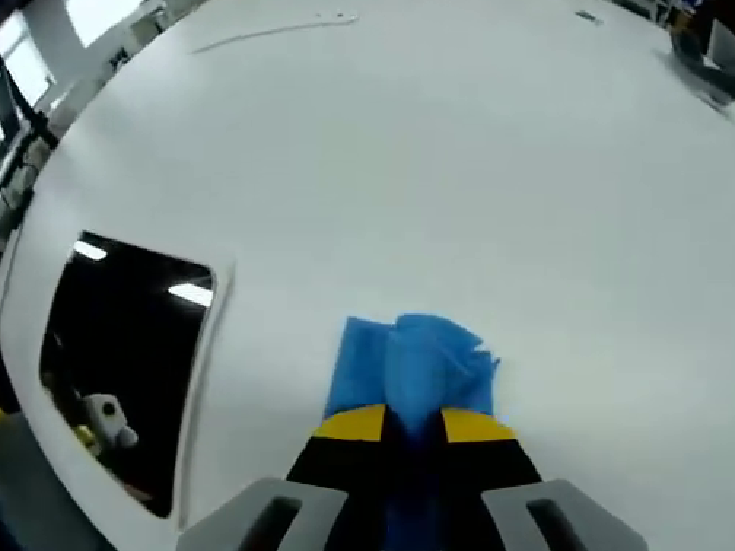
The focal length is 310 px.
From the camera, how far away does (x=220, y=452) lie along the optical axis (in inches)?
4.94

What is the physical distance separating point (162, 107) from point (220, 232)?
265mm

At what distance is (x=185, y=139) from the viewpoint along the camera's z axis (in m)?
0.23

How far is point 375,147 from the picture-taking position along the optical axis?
18.6 cm

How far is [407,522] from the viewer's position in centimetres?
8.6

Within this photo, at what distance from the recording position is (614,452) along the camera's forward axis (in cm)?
9.7

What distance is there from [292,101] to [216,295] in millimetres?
171

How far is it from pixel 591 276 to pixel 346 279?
0.434 ft

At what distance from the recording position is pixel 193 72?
1.002 feet

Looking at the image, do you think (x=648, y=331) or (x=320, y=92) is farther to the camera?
(x=320, y=92)

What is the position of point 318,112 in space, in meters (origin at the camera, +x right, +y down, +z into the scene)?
(-0.040, -0.124, 0.210)

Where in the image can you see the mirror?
(117,344)

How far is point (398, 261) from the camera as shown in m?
0.15

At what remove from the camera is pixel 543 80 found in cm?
20.6

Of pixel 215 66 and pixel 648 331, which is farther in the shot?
pixel 215 66

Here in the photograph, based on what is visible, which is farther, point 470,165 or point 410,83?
point 410,83

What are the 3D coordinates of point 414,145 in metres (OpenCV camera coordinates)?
(0.029, -0.084, 0.183)

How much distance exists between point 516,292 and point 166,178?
0.27 m
